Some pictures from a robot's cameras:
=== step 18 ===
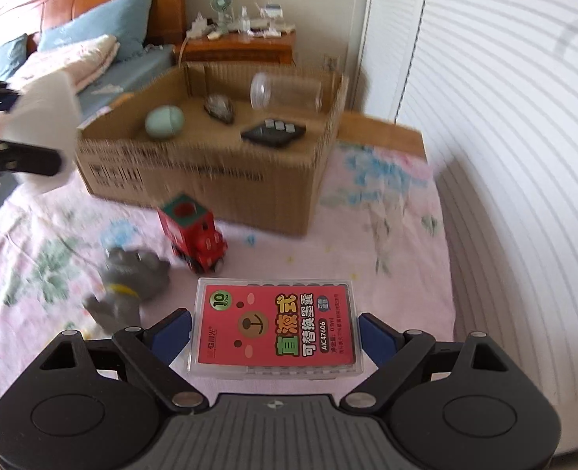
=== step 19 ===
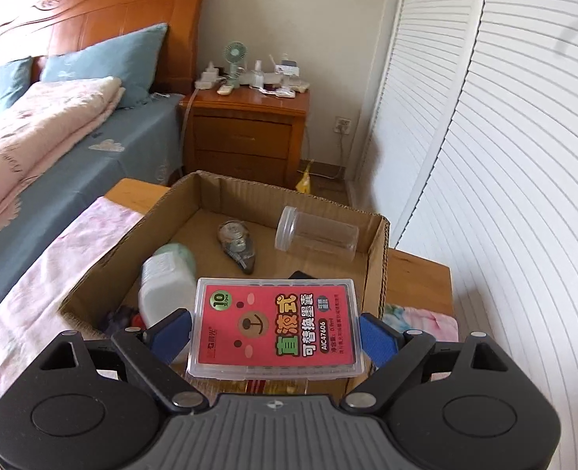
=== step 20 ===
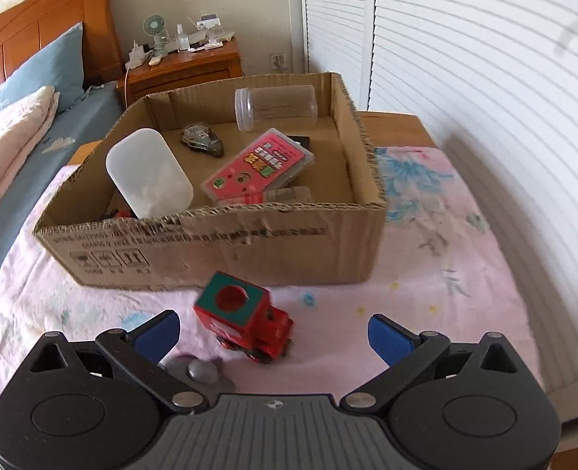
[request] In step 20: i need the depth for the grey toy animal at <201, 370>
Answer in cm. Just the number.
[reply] 13.9
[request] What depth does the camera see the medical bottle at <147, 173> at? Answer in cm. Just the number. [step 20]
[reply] 17.2
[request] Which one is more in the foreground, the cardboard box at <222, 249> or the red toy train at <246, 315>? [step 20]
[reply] red toy train
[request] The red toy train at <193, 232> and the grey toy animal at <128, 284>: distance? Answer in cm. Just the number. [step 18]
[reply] 6.0
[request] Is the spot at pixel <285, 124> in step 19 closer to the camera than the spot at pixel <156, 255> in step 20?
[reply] No.
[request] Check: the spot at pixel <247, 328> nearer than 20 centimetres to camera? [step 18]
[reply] Yes.
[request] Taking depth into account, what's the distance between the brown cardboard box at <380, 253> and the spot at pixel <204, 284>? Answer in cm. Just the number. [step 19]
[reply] 21.4
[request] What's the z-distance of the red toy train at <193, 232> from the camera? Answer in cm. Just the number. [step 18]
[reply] 20.1
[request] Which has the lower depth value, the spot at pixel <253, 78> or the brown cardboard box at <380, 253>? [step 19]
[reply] brown cardboard box at <380, 253>
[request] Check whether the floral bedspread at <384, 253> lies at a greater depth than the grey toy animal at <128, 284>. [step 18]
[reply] Yes.
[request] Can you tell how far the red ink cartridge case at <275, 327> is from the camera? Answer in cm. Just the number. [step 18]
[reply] 13.4
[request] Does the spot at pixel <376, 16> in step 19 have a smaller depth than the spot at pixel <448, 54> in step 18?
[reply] No.
